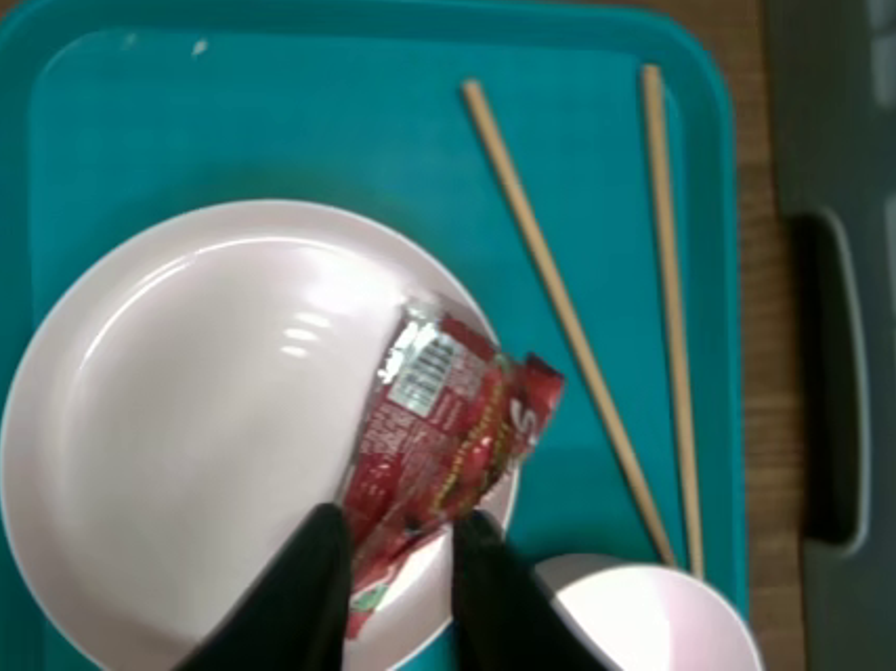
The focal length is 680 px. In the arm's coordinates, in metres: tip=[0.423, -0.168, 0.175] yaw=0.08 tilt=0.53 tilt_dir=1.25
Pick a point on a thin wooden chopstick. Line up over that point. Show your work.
Thin wooden chopstick: pixel (477, 105)
Spot straight below the gripper: (299, 394)
Gap right in the image: about 0.071 m
Gap up in the image: about 0.117 m
Image right, in the arm's axes = (cos(yaw), sin(yaw)) = (cos(0.08), sin(0.08)) = (0.997, 0.080)
Image up, in the arm's axes = (-sin(yaw), cos(yaw)) = (-0.080, 0.997)
Move = gap right * image right + gap up * image up = 0.071 * (0.997, 0.080) + 0.117 * (-0.080, 0.997) = (0.061, 0.122) m
Goal = tip + move = (0.423, -0.168) + (0.061, 0.122) = (0.484, -0.046) m
Length of the move = sqrt(0.061^2 + 0.122^2) = 0.136 m
Lined up to begin with (within 0.02 m)? 0.136 >= 0.02, so no
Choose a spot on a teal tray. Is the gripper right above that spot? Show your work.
Teal tray: pixel (175, 95)
Spot straight below the gripper: (299, 394)
Gap right in the image: about -0.048 m
Gap up in the image: about 0.114 m
Image right, in the arm's axes = (cos(yaw), sin(yaw)) = (cos(0.08), sin(0.08)) = (0.997, 0.080)
Image up, in the arm's axes = (-sin(yaw), cos(yaw)) = (-0.080, 0.997)
Move = gap right * image right + gap up * image up = -0.048 * (0.997, 0.080) + 0.114 * (-0.080, 0.997) = (-0.057, 0.110) m
Goal = tip + move = (0.423, -0.168) + (-0.057, 0.110) = (0.366, -0.058) m
Length of the move = sqrt((-0.057)^2 + 0.110^2) = 0.124 m
Lined up (within 0.02 m)? 0.124 >= 0.02, so no
